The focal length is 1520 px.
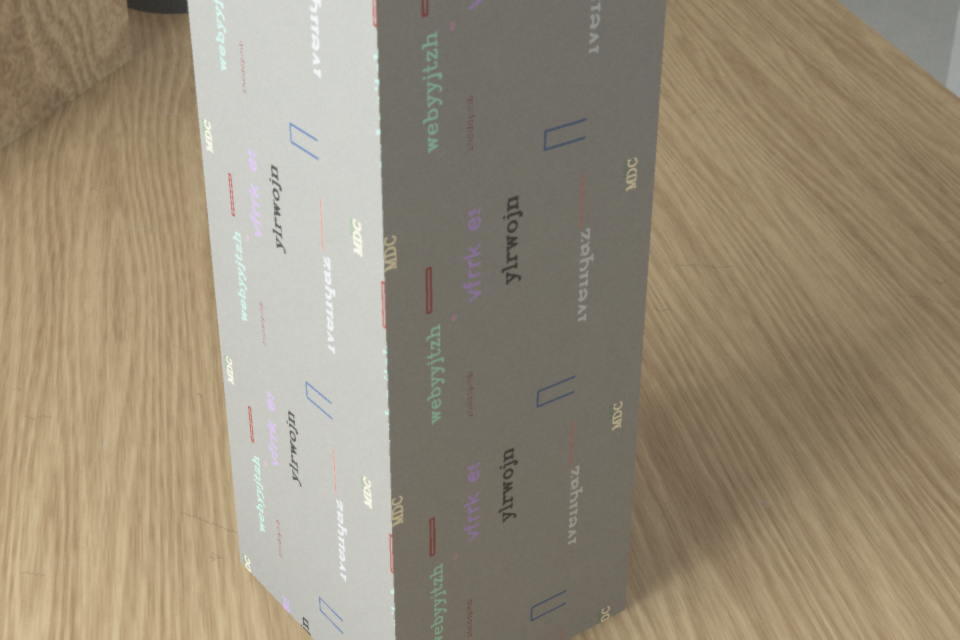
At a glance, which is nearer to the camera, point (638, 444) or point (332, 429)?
point (332, 429)

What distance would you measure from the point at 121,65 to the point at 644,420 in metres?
0.368

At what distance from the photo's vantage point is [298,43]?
0.291 m

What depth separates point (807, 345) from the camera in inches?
19.74

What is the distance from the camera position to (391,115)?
277mm

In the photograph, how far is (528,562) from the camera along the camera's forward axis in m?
0.355

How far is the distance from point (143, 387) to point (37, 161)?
187 mm

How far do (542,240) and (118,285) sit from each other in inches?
10.29

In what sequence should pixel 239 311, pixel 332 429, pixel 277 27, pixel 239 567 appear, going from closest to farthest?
1. pixel 277 27
2. pixel 332 429
3. pixel 239 311
4. pixel 239 567

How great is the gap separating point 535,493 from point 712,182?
0.959ft

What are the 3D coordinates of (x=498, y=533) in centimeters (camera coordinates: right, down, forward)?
(0.4, 4.8, 34.4)

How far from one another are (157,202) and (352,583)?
0.931 ft

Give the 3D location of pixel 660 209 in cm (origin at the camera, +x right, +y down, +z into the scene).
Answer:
(7.0, -4.3, 58.9)

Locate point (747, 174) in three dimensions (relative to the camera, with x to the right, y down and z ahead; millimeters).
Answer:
(108, -59, 617)

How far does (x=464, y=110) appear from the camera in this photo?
287mm

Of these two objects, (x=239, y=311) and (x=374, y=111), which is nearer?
(x=374, y=111)

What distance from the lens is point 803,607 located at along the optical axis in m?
0.389

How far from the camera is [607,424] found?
1.153ft

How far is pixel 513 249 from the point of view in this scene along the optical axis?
310 millimetres

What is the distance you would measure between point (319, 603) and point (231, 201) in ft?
0.329

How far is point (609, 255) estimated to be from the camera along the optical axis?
32.8 cm

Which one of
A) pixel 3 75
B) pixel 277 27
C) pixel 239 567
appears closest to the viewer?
pixel 277 27

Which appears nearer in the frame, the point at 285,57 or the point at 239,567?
the point at 285,57
